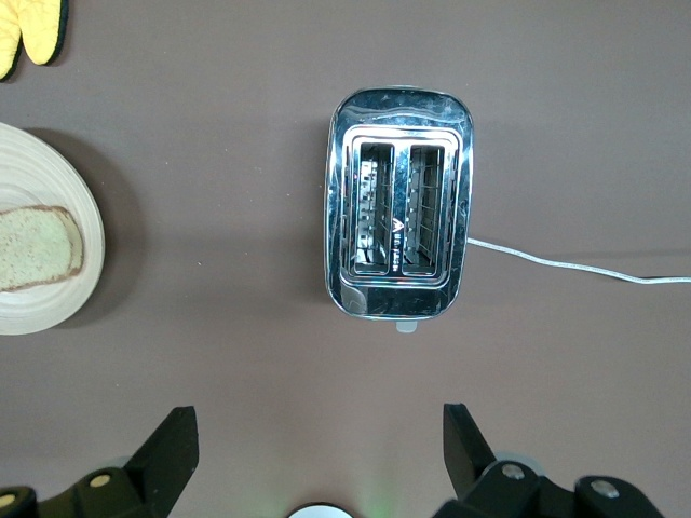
<question>Given the location of the plate at (43, 185), what camera-frame translation (left/right, up/down, forward/back) would bring the toaster at (400, 205) to it?</question>
<answer>48.7 cm left, 4.9 cm up, 14.3 cm forward</answer>
<question>In this gripper camera view, is the toaster narrow enough to fit between fingers that open to 40 cm? Answer yes or no.</question>
<answer>yes</answer>
